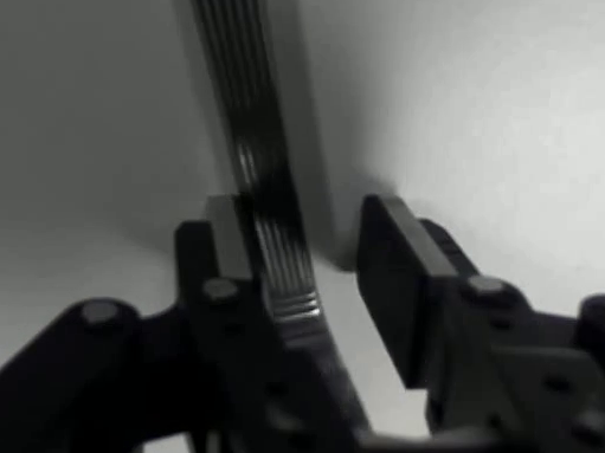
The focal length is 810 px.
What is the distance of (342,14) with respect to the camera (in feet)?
0.502

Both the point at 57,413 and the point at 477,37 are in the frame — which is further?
the point at 477,37

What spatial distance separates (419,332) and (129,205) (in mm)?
60

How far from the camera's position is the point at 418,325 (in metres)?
0.144

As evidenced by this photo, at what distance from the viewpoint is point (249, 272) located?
0.444 feet

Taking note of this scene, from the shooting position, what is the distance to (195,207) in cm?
16.4

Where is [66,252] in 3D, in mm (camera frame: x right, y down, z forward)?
(-48, 6, 163)

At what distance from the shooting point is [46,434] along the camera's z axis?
97mm

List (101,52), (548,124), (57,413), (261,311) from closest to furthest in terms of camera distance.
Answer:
(57,413), (261,311), (101,52), (548,124)

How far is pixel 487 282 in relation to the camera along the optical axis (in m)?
0.136

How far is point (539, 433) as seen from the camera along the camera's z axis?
0.315 feet

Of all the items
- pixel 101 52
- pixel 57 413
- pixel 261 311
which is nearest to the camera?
pixel 57 413

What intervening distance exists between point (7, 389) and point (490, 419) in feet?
0.201

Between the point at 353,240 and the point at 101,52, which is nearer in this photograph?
the point at 101,52

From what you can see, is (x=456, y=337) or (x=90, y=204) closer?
(x=456, y=337)

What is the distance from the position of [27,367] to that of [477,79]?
0.338 ft

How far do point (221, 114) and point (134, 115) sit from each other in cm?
1.7

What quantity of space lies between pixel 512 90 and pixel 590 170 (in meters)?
0.026

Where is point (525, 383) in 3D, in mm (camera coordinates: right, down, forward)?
(26, 18, 105)

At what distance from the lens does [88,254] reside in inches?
6.46

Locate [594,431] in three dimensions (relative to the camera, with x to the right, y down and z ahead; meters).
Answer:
(0.031, 0.022, 0.098)

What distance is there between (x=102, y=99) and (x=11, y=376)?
6.4 cm

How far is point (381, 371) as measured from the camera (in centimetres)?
19.2
